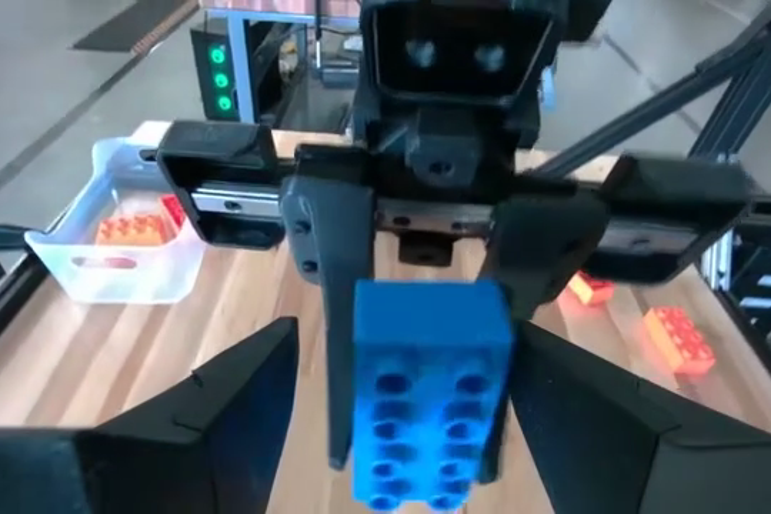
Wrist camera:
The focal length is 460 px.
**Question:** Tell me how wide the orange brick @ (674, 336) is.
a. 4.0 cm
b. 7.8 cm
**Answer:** a.

